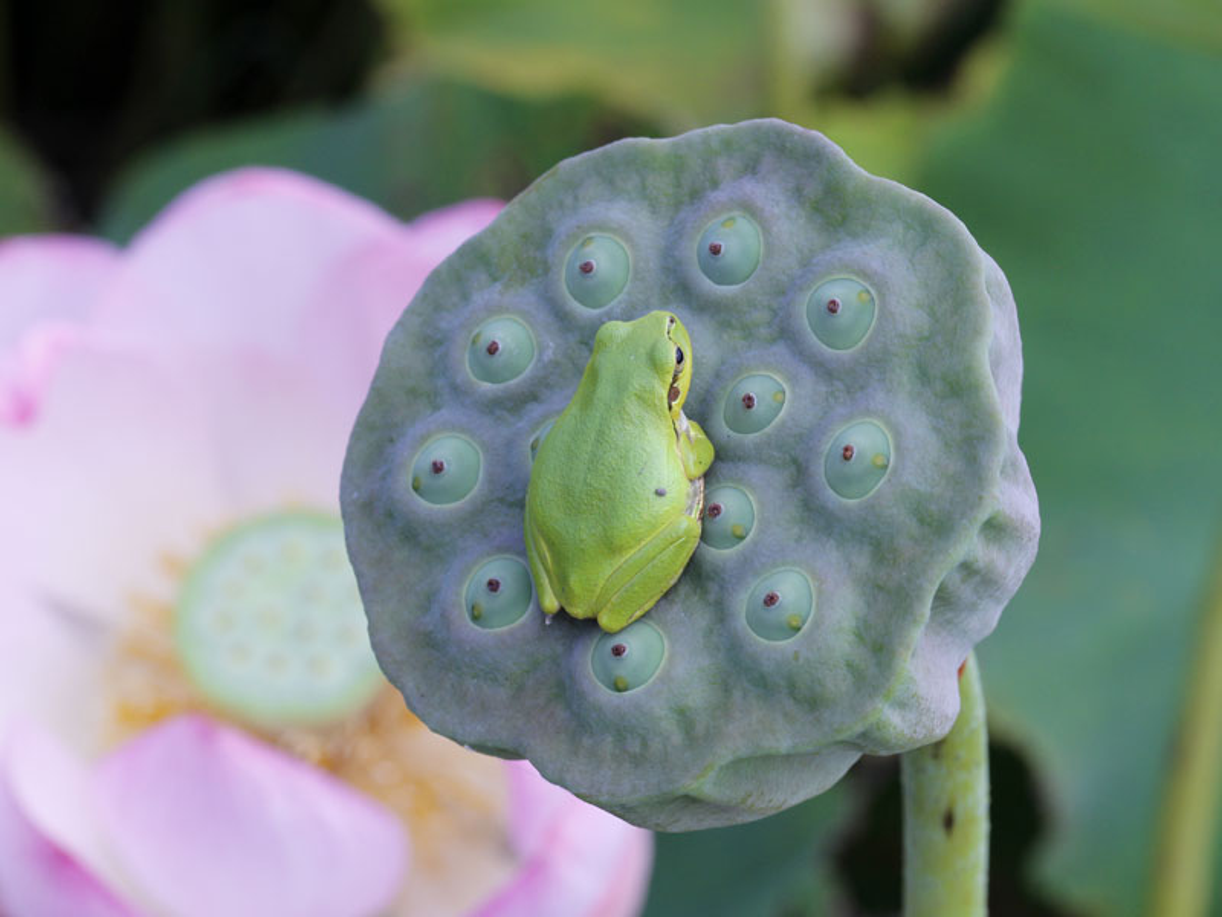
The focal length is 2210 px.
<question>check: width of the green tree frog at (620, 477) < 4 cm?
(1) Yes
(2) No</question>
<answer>1</answer>
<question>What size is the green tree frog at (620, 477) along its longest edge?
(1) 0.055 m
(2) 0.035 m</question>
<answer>2</answer>
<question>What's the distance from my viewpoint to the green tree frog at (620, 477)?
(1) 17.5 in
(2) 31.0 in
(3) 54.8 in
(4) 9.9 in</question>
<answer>4</answer>
